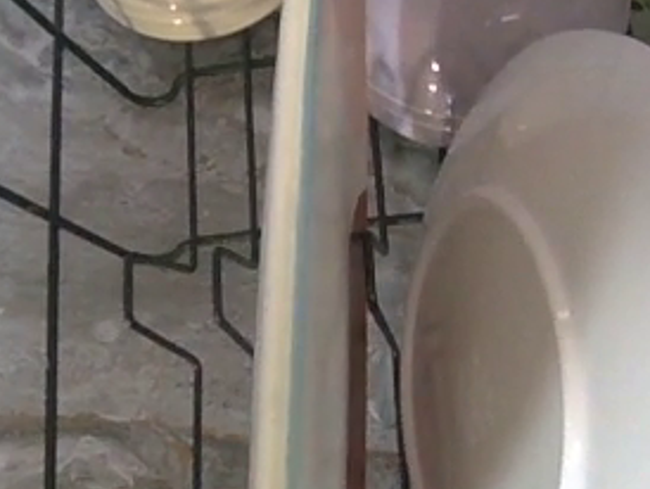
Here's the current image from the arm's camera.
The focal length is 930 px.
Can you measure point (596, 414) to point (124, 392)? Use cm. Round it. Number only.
23
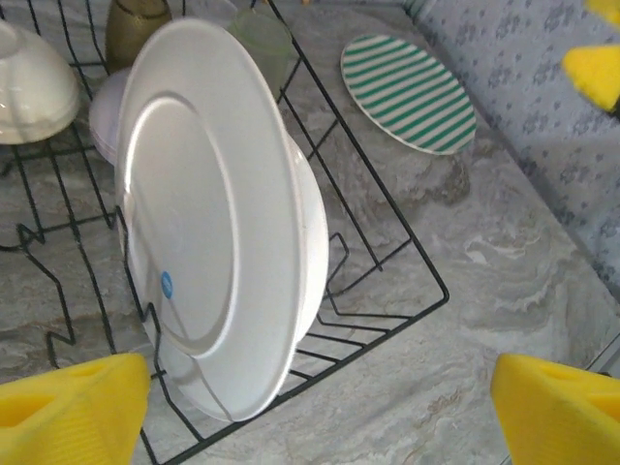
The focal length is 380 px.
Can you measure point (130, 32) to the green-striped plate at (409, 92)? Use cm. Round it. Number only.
43
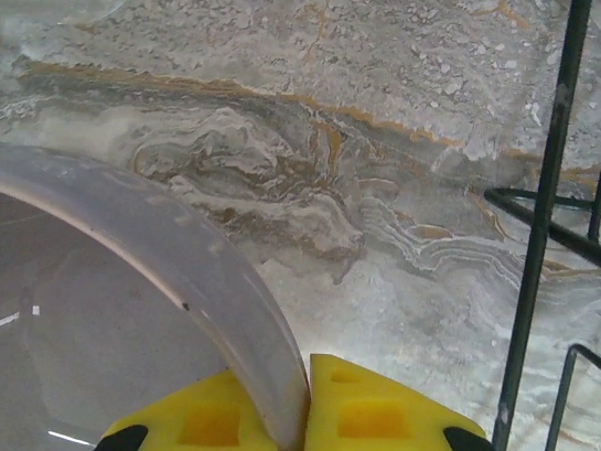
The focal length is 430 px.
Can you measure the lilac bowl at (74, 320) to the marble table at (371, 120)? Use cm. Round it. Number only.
12
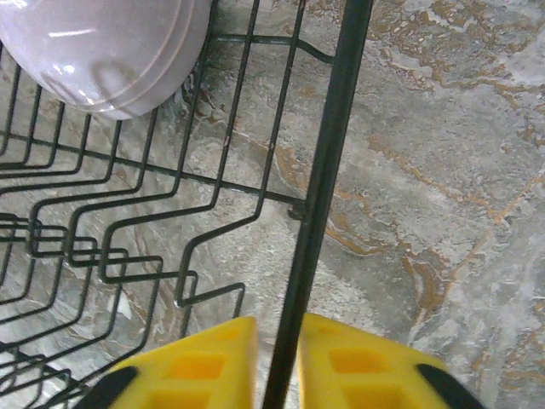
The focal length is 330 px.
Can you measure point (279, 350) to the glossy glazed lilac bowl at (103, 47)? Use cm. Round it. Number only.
15
